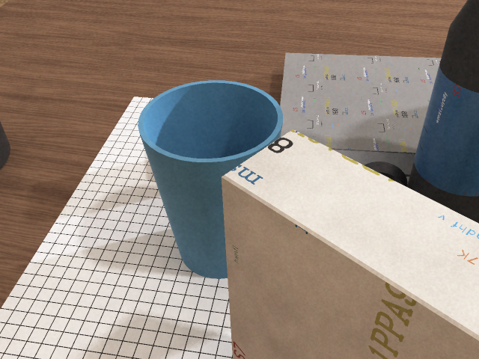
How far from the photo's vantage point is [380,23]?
0.62m

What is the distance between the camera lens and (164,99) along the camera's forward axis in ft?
0.98

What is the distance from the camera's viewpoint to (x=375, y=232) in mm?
145

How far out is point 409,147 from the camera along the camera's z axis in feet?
1.28

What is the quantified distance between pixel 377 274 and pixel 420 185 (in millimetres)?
229

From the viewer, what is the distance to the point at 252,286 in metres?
0.19

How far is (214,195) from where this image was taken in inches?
10.49

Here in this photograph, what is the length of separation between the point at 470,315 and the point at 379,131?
29.9 cm

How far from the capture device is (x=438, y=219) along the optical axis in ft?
0.49

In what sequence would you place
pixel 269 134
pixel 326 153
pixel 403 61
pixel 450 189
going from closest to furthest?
1. pixel 326 153
2. pixel 269 134
3. pixel 450 189
4. pixel 403 61

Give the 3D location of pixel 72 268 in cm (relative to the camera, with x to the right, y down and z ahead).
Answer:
(-11.4, 6.1, 33.8)

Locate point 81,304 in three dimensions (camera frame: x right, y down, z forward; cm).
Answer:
(-10.0, 7.9, 31.6)

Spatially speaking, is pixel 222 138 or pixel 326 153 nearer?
pixel 326 153

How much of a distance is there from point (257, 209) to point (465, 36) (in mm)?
185

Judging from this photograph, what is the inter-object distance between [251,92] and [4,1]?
3106 millimetres

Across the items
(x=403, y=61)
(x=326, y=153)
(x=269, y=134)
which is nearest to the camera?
(x=326, y=153)

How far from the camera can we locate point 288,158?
172 millimetres

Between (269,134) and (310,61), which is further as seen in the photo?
(310,61)

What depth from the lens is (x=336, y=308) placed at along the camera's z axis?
0.514 ft

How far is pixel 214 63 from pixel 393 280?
0.45 m

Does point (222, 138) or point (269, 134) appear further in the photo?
point (222, 138)

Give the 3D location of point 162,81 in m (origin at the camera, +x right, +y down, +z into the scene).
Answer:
(-0.082, -0.103, 0.526)

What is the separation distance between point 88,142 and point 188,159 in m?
0.23
